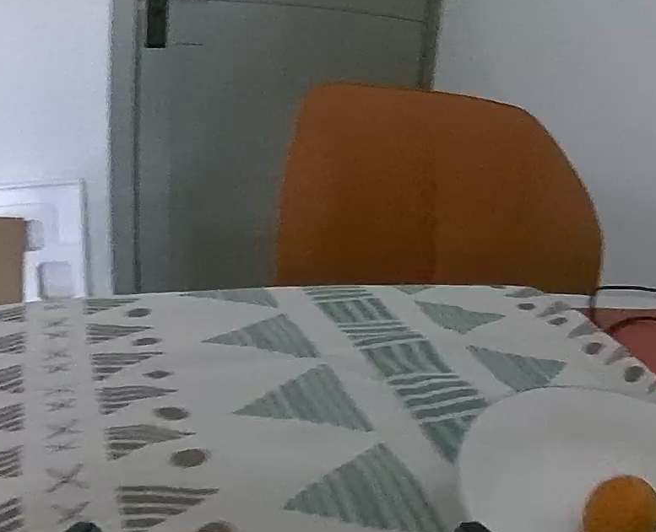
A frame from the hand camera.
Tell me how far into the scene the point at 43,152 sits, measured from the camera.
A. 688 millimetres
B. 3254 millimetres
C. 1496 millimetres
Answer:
C
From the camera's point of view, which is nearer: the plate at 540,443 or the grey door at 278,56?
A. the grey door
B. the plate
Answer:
B
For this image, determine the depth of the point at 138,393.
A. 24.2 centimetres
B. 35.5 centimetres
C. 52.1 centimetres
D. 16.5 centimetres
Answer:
B
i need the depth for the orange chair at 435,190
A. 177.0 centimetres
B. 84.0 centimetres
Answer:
B
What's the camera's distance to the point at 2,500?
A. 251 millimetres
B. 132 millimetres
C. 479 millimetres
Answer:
A
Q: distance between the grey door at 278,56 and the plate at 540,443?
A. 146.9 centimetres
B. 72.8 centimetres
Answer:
A
